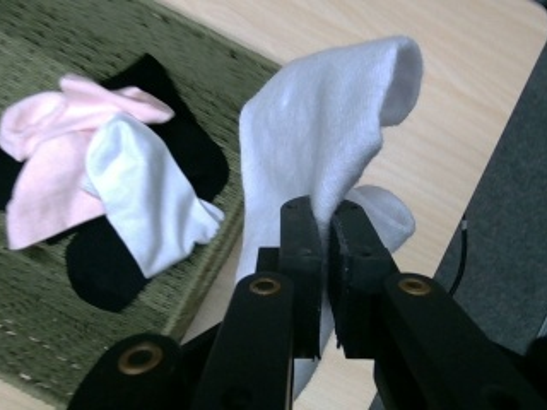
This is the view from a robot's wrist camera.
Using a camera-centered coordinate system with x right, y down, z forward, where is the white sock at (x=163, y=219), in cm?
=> (-10.6, 1.3, 32.0)
